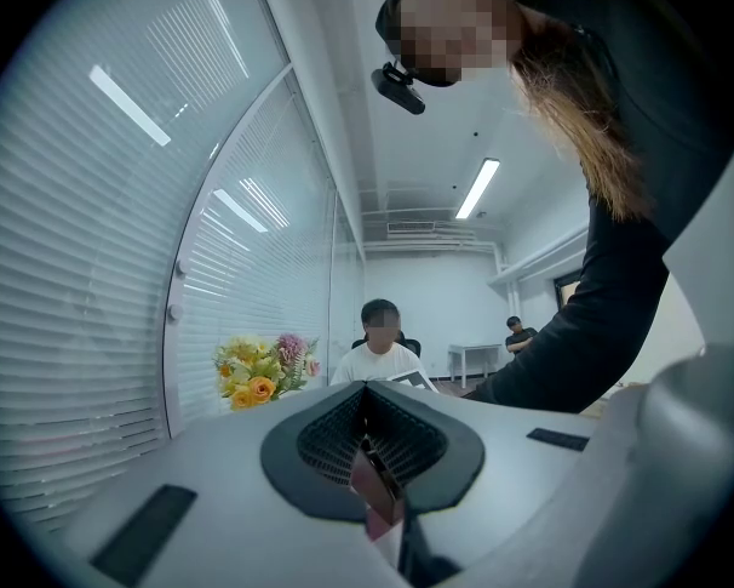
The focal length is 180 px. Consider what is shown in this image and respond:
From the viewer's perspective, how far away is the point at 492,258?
3.466 meters

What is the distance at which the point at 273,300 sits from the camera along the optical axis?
0.662 metres

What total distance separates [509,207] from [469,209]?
1316 millimetres

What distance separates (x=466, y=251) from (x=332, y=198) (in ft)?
10.405

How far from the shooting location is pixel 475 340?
3.262 metres

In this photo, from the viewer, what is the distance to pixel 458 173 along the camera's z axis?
7.737 feet

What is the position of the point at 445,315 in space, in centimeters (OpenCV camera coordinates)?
(151.2, 42.2, 338.2)

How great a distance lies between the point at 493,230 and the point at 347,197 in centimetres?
327.3

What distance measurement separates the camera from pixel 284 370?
1.146 ft

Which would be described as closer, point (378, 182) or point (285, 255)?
point (285, 255)

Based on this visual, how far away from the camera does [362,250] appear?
3.246 m

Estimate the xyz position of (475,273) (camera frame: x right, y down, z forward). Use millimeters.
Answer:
(2229, -425, 3452)

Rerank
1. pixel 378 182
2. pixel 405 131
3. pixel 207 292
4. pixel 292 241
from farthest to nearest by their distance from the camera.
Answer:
pixel 378 182 > pixel 405 131 > pixel 292 241 > pixel 207 292

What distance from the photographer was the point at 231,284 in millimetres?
451

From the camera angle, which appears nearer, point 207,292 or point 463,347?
point 207,292

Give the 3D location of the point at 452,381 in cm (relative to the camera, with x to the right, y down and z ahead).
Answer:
(163.4, 166.4, 312.9)

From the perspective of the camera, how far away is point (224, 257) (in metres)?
0.420

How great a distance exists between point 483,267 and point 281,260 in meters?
3.937

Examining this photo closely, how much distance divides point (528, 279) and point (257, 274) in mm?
4123

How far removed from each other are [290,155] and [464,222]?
139.26 inches

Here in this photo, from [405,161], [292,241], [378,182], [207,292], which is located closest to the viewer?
[207,292]

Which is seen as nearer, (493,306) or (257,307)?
(257,307)

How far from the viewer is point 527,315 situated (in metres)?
2.862
